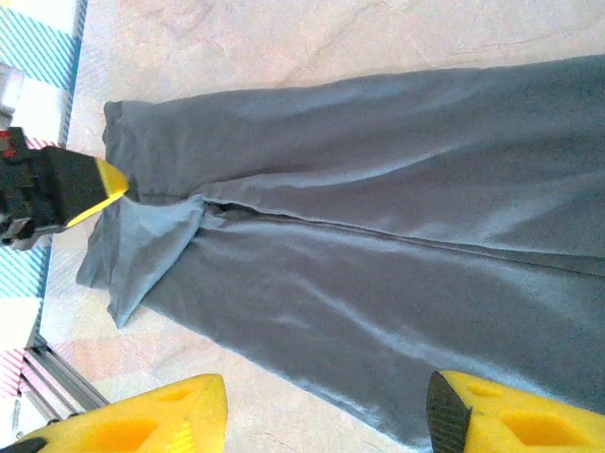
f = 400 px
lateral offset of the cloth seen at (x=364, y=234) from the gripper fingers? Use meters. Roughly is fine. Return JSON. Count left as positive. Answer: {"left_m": -0.03}
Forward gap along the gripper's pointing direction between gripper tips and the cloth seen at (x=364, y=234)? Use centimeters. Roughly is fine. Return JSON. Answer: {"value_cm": 18}
